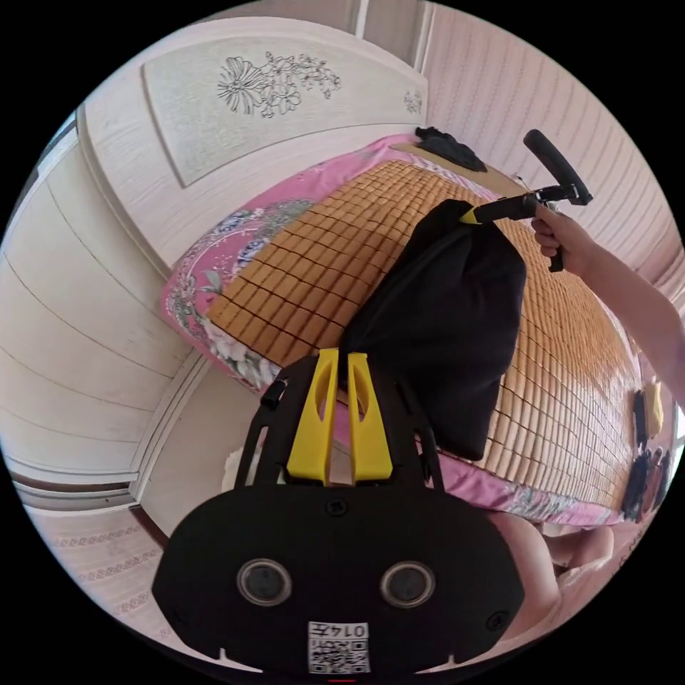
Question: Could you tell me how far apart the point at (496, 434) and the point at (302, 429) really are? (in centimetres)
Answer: 29.2 cm

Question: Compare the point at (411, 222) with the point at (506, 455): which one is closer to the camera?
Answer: the point at (506, 455)

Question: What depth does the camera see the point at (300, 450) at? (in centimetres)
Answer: 6.6 cm

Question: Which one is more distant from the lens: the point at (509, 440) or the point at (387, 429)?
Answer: the point at (509, 440)

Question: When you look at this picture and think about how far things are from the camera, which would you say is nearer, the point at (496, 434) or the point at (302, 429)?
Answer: the point at (302, 429)

